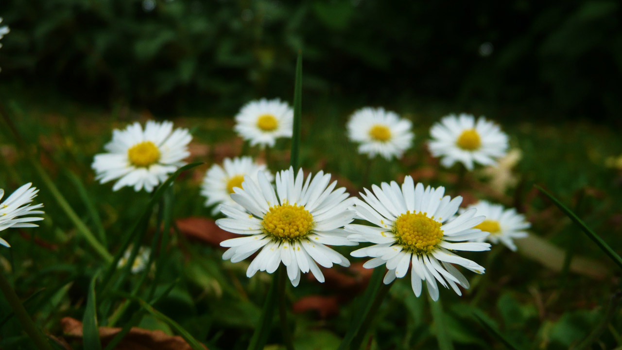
Compare the depth of the grass blade at (x=297, y=115) and the fallen leaf at (x=203, y=230). Which is farther?

The fallen leaf

Compare the depth of the daisy flower at (x=288, y=223) and the point at (x=611, y=222). Which is farther?

The point at (x=611, y=222)

Compare the depth of the thin green leaf at (x=141, y=221) and the point at (x=465, y=137). Which is farther?

The point at (x=465, y=137)

Compare the depth of the point at (x=220, y=171) and the point at (x=312, y=225). Which is farther?

The point at (x=220, y=171)

